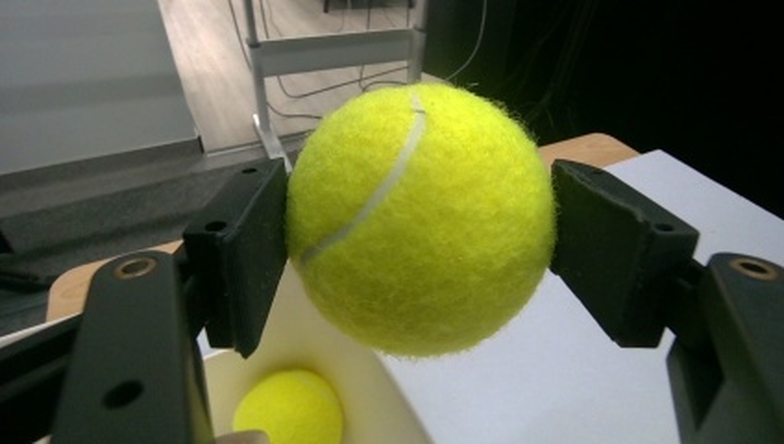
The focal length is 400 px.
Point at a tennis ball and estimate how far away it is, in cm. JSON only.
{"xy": [420, 211], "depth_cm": 8.3}
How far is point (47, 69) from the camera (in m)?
1.200
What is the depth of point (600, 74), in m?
1.428
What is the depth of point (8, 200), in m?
1.386
